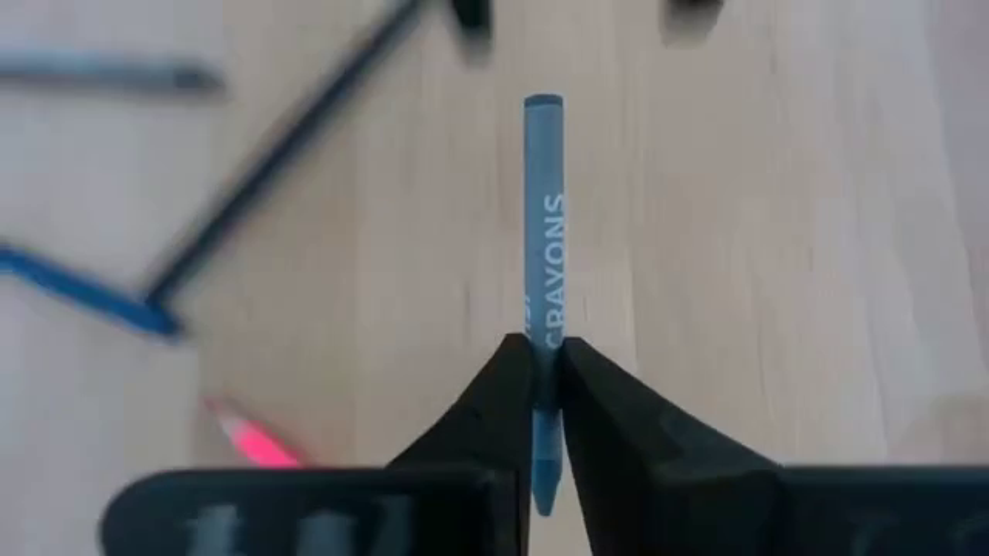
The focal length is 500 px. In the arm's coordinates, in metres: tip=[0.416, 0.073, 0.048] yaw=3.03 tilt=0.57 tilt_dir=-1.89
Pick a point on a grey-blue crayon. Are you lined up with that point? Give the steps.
Grey-blue crayon: at (540, 201)
Spot straight below the gripper: (540, 361)
Gap right in the image ≈ -0.003 m
Gap up in the image ≈ 0.031 m
Image right, in the arm's axes = (cos(yaw), sin(yaw)) = (cos(3.03), sin(3.03)) = (-0.994, 0.111)
Image up, in the arm's axes = (-sin(yaw), cos(yaw)) = (-0.111, -0.994)
Move = gap right × image right + gap up × image up = -0.003 × (-0.994, 0.111) + 0.031 × (-0.111, -0.994) = (0.000, -0.031) m
Target = tip + move = (0.416, 0.073) + (0.000, -0.031) = (0.416, 0.042) m
Distance to move = √(0.000² + (-0.031)²) = 0.031 m
Lined up (within 0.02 m)? 0.031 ≥ 0.02, so no
